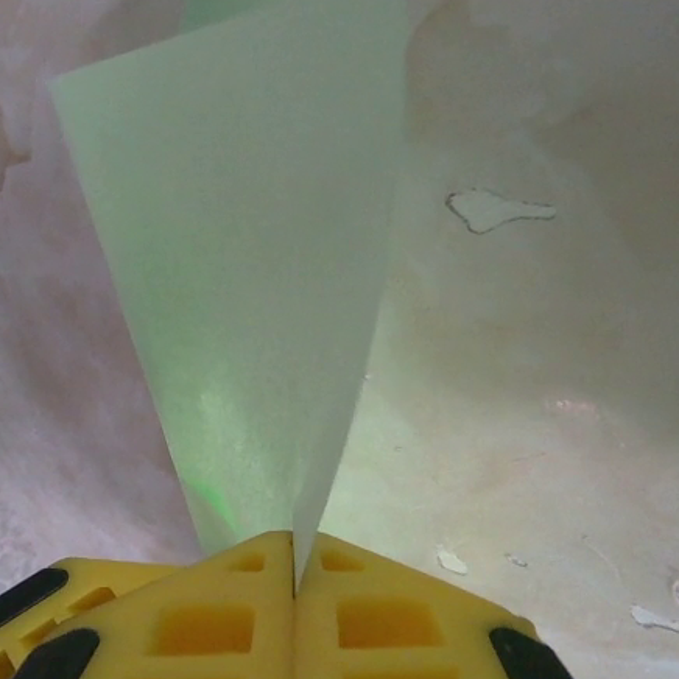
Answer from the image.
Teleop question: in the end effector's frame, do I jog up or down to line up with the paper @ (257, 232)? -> Up.
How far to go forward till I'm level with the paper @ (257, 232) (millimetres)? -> 56 millimetres.
